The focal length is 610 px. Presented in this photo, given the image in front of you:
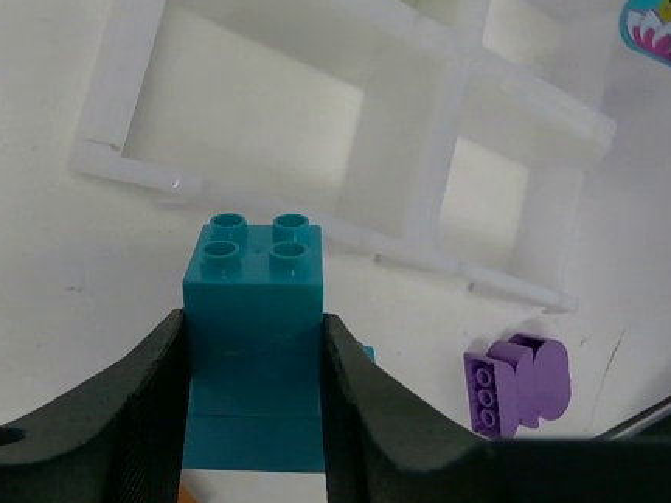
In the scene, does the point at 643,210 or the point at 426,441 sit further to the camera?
the point at 643,210

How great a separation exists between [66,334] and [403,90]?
236mm

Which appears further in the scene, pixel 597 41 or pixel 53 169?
pixel 597 41

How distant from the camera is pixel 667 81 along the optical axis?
0.586 metres

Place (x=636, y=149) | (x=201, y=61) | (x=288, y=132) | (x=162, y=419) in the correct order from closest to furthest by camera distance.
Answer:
(x=162, y=419), (x=201, y=61), (x=288, y=132), (x=636, y=149)

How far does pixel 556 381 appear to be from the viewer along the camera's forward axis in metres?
0.476

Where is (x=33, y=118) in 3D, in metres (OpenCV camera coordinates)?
(-0.155, -0.068, 0.299)

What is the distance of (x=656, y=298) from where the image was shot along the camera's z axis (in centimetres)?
59.6

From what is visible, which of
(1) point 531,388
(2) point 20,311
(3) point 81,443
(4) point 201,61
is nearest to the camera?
(3) point 81,443

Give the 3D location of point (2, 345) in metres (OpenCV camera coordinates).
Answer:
(-0.171, 0.048, 0.296)

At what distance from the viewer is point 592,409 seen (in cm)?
55.4

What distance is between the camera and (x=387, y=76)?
1.209 feet

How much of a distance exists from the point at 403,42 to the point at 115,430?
293 mm

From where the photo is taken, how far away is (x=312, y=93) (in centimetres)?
38.4

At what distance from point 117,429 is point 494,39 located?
17.91 inches

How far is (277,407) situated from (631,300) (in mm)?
510

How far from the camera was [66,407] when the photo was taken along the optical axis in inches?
3.33

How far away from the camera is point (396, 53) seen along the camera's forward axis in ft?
1.117

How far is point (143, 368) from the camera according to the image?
3.99 inches

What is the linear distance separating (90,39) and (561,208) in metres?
0.345

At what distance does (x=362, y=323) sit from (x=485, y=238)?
12.5 cm

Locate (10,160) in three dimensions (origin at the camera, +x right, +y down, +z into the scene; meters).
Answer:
(-0.165, -0.046, 0.294)

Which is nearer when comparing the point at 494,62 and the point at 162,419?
the point at 162,419
